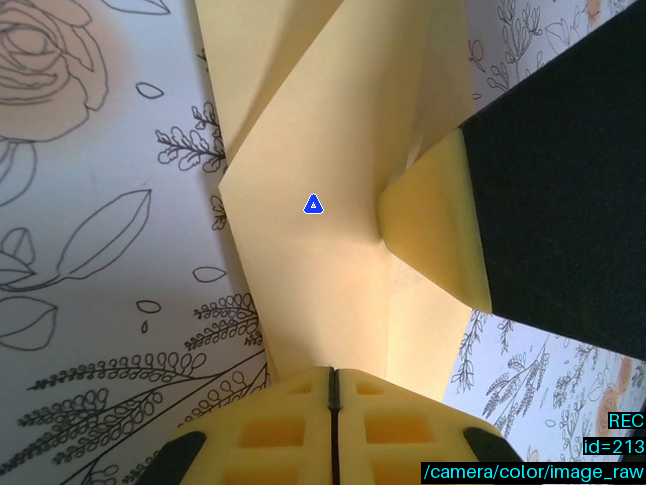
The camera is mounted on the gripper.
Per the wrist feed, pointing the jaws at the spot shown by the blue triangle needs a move up.
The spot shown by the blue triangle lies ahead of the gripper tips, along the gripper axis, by 1.9 cm.
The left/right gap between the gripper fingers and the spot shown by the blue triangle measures 0.5 cm left.
